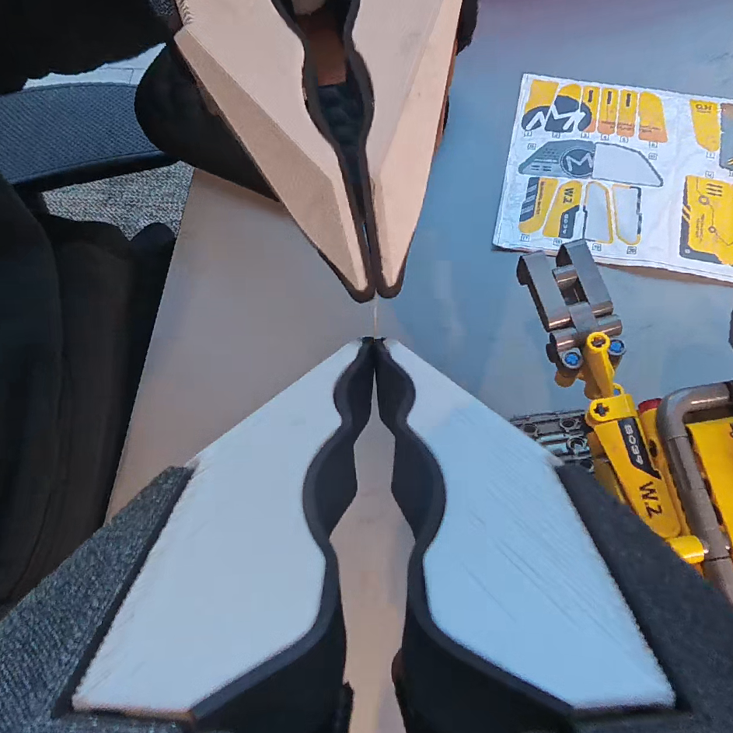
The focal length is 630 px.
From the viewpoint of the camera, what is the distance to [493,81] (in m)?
0.399

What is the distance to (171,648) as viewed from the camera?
0.221 feet

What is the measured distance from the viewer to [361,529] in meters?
0.290

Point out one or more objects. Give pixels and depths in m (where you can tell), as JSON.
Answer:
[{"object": "sticker sheet", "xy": [679, 161], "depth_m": 0.362}, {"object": "very thin pale strip", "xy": [374, 316]}]

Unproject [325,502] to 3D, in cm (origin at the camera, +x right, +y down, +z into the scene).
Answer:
(-0.6, 2.2, 9.7)

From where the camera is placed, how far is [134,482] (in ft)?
1.014

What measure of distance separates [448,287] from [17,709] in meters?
0.300

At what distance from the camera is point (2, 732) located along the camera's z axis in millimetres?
59

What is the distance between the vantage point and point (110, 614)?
0.234ft

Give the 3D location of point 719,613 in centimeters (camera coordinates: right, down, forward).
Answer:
(4.1, 2.9, 7.0)

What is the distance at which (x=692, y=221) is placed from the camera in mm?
345

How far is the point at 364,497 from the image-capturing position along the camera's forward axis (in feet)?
0.973
